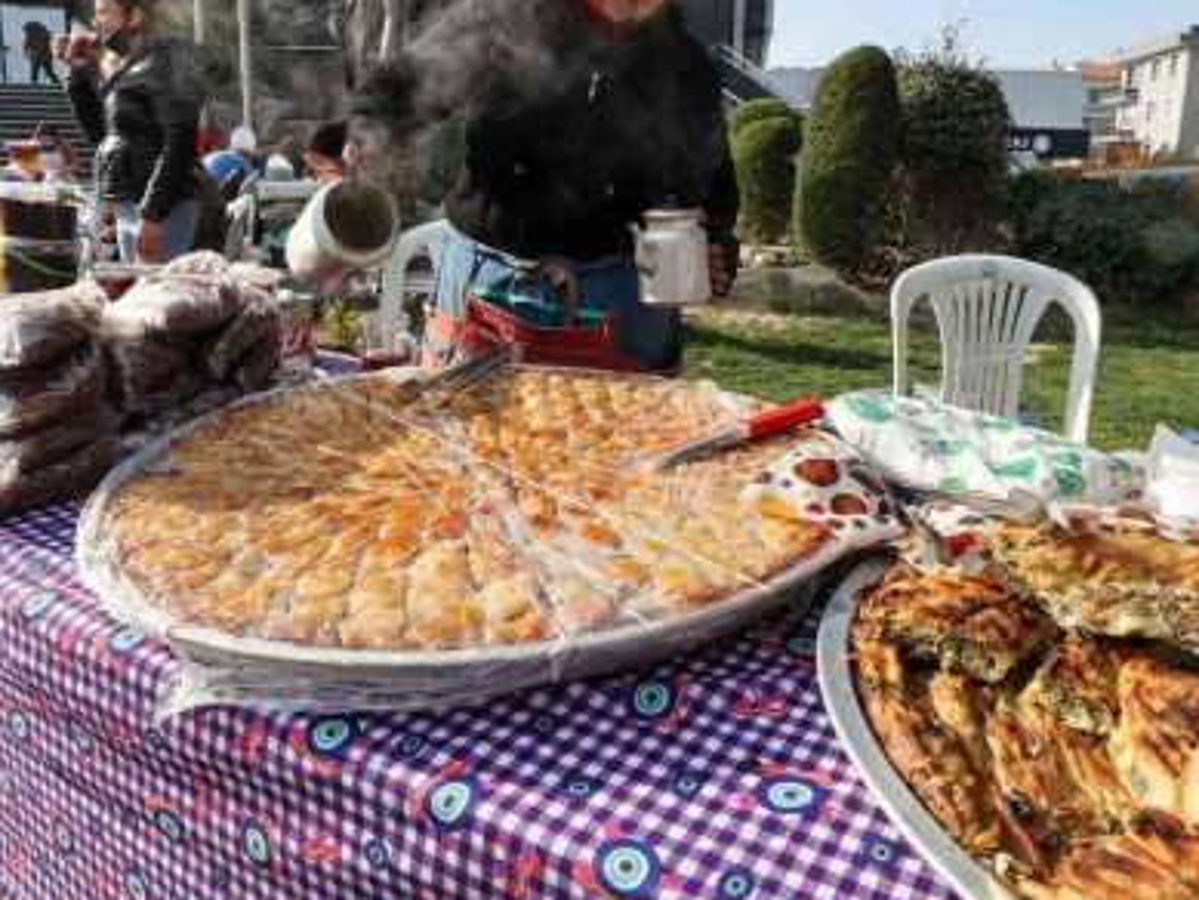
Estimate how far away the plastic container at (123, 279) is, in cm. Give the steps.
Edges: (108, 298), (156, 265)
True span parallel to the image plane ~ 13.7 cm
Apparent span = sqrt((156 - 108)**2 + (298 - 265)**2) = 58 px
Focal length ~ 940 px
Distance from the camera = focal length * true span / apparent span = 940 * 13.7 / 58 = 222.0 cm
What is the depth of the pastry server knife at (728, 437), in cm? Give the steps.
Edges: (656, 459), (825, 410)
True span parallel to the image plane ~ 31.3 cm
Apparent span = sqrt((825 - 656)**2 + (459 - 410)**2) = 176 px
Distance from the camera = focal length * true span / apparent span = 940 * 31.3 / 176 = 167.2 cm
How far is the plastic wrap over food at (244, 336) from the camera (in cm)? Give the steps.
Edges: (244, 293), (244, 392)
True span parallel to the image plane ~ 20.6 cm
Apparent span = 392 - 293 = 99 px
Distance from the camera = focal length * true span / apparent span = 940 * 20.6 / 99 = 195.6 cm
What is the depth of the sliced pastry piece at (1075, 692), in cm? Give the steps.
Edges: (1032, 675), (1117, 720)
True span parallel to the image plane ~ 10.3 cm
Apparent span = sqrt((1117 - 1032)**2 + (720 - 675)**2) = 96 px
Distance from the camera = focal length * true span / apparent span = 940 * 10.3 / 96 = 100.9 cm
